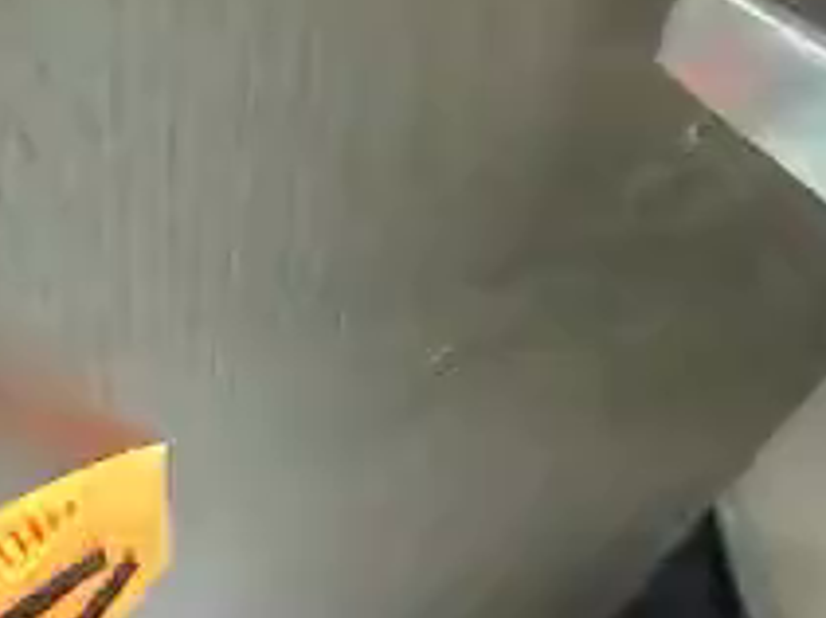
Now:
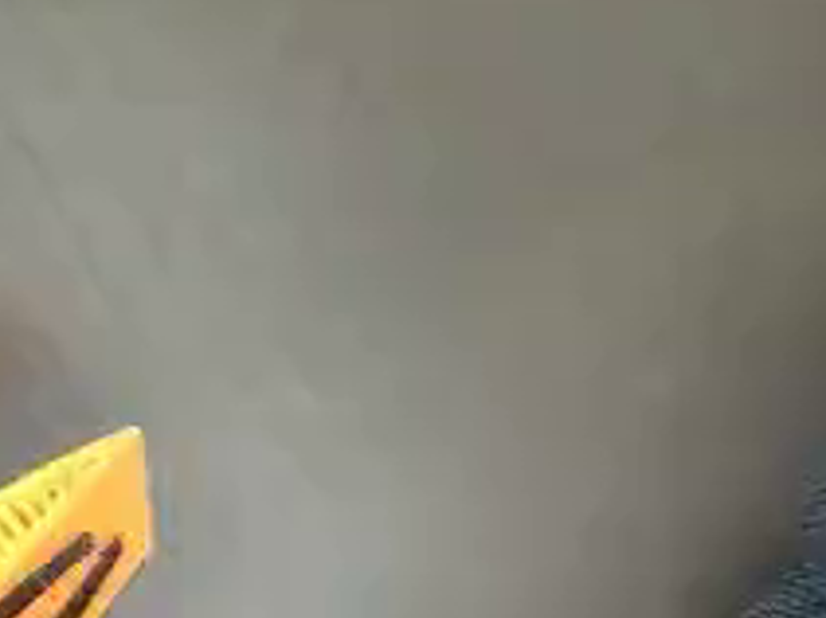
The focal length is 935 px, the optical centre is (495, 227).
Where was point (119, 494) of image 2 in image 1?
moved
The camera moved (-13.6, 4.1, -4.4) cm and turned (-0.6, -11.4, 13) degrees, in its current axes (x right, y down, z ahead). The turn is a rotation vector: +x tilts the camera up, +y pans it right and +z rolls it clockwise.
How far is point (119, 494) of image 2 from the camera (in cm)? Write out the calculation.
Match in image 1: it moved, so can't triangulate
Depth ≈ 17.3 cm
